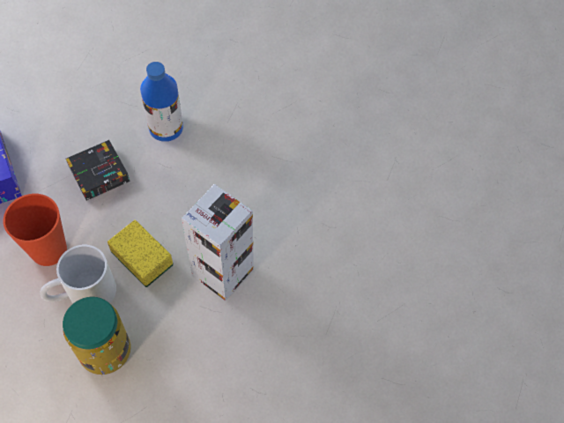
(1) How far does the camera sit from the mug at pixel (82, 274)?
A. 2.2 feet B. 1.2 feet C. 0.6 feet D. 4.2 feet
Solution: D
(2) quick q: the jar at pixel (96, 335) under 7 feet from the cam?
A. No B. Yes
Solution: B
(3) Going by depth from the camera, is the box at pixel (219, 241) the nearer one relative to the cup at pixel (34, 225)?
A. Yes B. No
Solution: A
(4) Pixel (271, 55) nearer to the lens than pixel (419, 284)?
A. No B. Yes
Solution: A
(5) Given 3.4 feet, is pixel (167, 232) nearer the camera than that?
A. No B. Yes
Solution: A
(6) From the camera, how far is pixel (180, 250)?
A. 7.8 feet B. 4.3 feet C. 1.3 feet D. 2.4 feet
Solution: B
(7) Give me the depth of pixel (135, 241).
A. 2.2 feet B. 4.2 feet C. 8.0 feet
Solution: B
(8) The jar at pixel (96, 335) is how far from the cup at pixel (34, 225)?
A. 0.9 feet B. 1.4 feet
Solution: A
